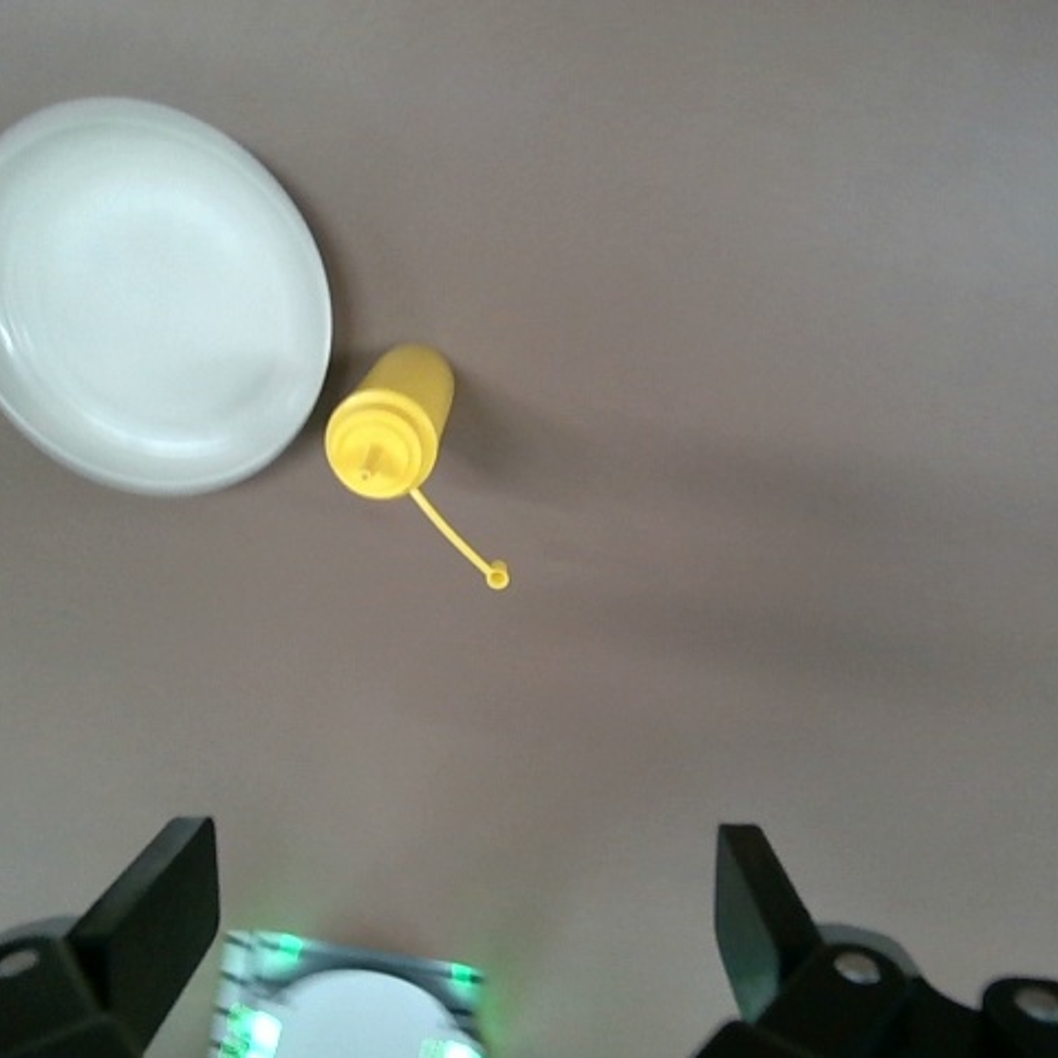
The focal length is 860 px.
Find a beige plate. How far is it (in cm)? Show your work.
Location: (137, 289)
Edges: (141, 102), (141, 492)
Apparent size = 492 - 102 = 390 px
Actual size ~ 20.1 cm
Distance from the camera = focal length * actual size / apparent size = 860 * 20.1 / 390 = 44.3 cm
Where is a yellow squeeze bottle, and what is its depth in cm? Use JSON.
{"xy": [389, 417], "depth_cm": 33.3}
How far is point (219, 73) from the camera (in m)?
0.419
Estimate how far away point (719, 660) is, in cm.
55.1
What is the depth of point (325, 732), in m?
0.571
